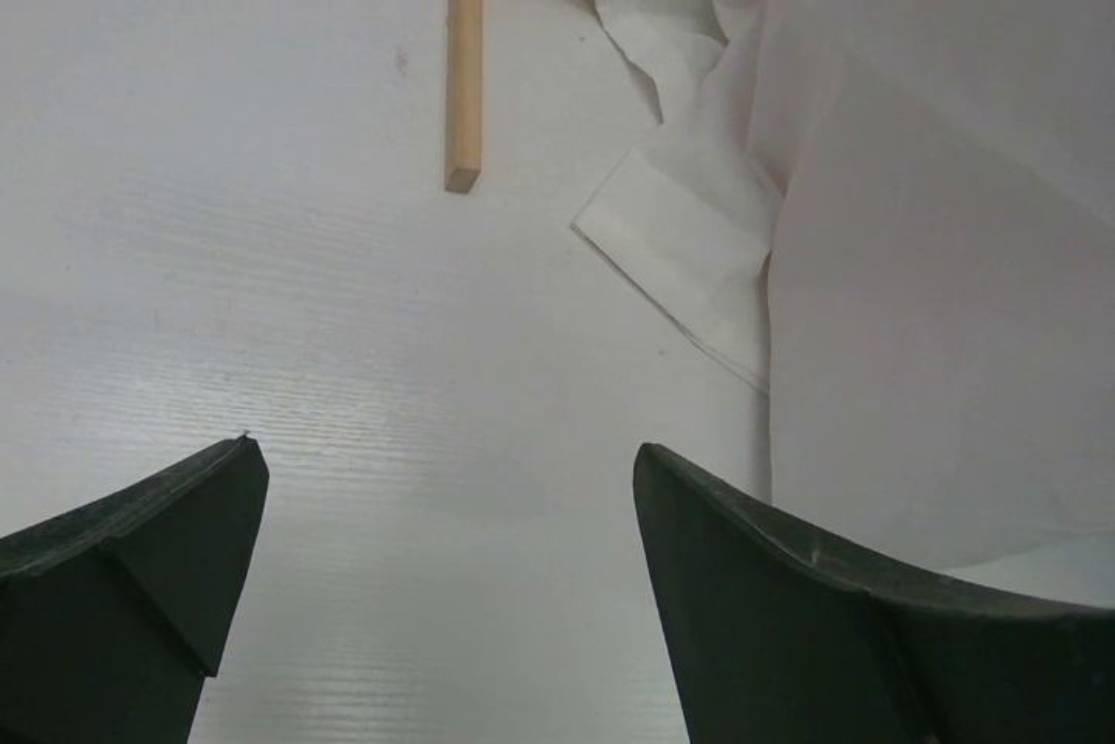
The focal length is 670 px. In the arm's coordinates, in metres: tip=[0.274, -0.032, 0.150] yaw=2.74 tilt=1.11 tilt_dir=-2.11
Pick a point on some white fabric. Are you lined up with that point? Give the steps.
White fabric: at (916, 112)
Spot straight below the gripper: (368, 485)
Gap right in the image ≈ 0.170 m
Gap up in the image ≈ 0.125 m
Image right, in the arm's axes = (cos(yaw), sin(yaw)) = (cos(2.74), sin(2.74)) = (-0.920, 0.391)
Image up, in the arm's axes = (-sin(yaw), cos(yaw)) = (-0.391, -0.920)
Move = gap right * image right + gap up * image up = 0.170 * (-0.920, 0.391) + 0.125 * (-0.391, -0.920) = (-0.205, -0.049) m
New position = tip + move = (0.274, -0.032) + (-0.205, -0.049) = (0.069, -0.081) m
Length of the move = sqrt((-0.205)^2 + (-0.049)^2) = 0.211 m
Lined up (within 0.02 m)? 0.211 >= 0.02, so no
